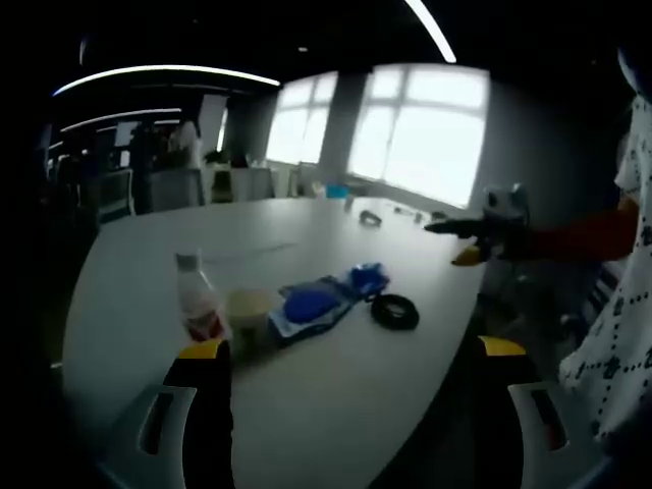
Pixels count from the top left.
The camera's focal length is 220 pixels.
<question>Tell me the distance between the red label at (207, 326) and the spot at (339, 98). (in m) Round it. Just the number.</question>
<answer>3.57</answer>
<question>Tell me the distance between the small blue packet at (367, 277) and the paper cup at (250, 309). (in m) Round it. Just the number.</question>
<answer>0.32</answer>
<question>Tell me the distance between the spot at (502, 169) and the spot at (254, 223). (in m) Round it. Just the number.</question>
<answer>2.41</answer>
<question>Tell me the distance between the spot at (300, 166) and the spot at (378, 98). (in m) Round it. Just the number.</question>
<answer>1.64</answer>
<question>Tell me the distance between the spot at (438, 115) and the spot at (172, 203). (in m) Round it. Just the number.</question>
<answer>2.81</answer>
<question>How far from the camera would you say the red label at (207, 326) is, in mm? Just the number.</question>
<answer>212</answer>
